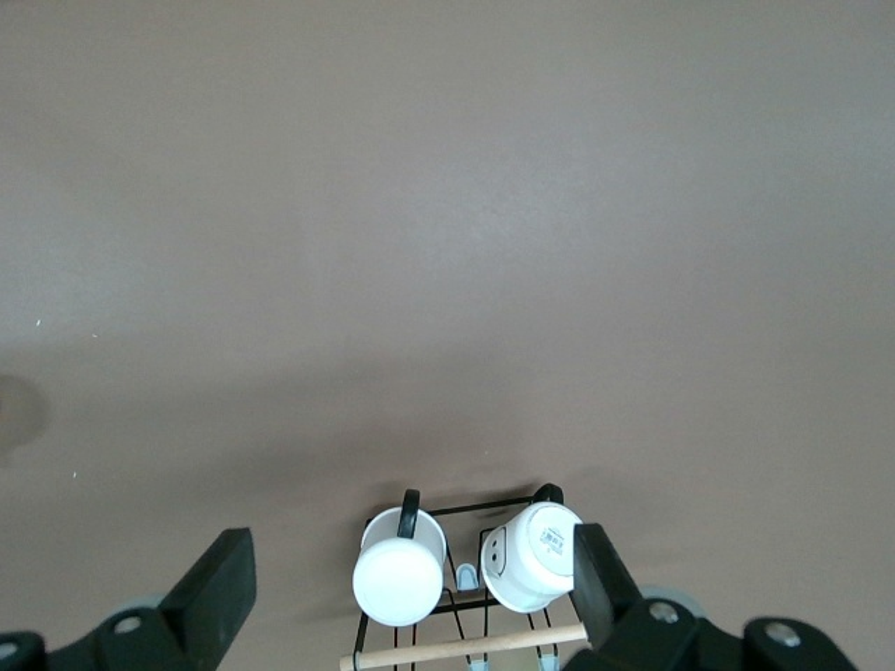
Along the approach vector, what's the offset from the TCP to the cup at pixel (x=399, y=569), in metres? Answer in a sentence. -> Projected onto the approach axis, the distance from the fingertips to the cup at pixel (x=399, y=569) comes to 0.335 metres.
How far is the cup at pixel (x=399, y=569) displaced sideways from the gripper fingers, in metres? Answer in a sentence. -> I need to move sideways to line up with the cup at pixel (x=399, y=569), and the move is 0.036 metres to the left.
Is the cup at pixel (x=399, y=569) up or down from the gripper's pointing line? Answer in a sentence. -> In the end effector's frame, pointing straight at the cup at pixel (x=399, y=569) requires the gripper to move down.
